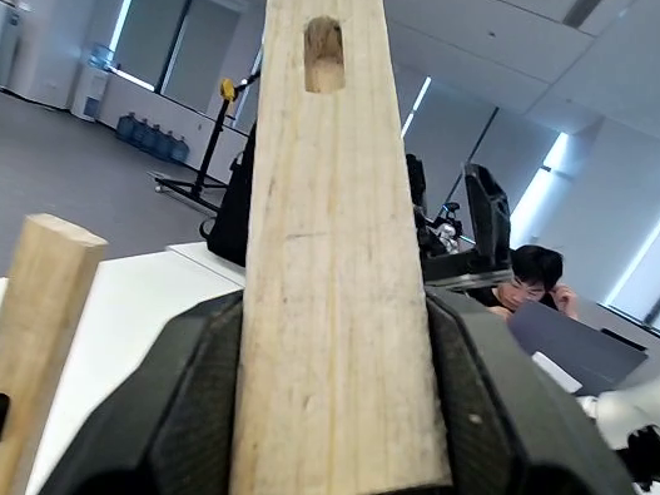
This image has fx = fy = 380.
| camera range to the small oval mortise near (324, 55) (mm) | 114 |
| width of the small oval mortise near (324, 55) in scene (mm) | 12 |
